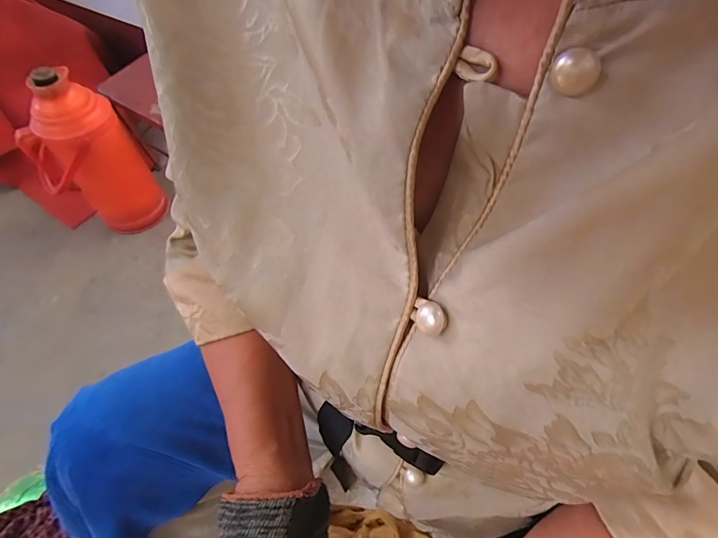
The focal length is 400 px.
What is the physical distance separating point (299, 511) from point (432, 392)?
0.149 m

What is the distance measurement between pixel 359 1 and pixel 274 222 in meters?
0.089

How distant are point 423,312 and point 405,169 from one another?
50 millimetres

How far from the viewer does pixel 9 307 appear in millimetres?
905

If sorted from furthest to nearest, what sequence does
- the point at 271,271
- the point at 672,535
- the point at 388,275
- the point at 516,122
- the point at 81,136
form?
1. the point at 81,136
2. the point at 672,535
3. the point at 271,271
4. the point at 388,275
5. the point at 516,122

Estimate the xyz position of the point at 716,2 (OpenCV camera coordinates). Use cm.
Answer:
(8.2, -6.1, 9.2)

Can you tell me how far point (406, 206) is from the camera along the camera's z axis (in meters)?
0.135

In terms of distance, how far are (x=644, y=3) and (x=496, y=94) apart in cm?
3.9

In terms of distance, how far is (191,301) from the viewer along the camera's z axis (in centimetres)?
30.5

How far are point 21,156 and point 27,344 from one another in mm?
678

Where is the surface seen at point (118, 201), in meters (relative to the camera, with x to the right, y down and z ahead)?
(-0.560, -0.157, 0.957)

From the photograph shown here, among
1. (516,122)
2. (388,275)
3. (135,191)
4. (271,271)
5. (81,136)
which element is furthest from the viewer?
(135,191)

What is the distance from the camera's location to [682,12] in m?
0.096

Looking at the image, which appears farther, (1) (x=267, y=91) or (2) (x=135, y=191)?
(2) (x=135, y=191)

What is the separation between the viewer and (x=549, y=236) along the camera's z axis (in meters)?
0.112

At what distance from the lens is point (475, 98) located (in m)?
0.127

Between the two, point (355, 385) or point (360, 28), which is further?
point (355, 385)

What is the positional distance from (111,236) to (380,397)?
1.113 meters

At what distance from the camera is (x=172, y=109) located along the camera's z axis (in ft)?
0.591

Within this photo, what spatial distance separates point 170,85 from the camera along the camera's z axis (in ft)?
0.585

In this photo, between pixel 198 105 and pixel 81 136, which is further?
pixel 81 136

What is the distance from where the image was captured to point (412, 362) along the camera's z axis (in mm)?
147

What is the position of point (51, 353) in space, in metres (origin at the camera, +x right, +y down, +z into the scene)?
(-0.654, 0.181, 0.875)
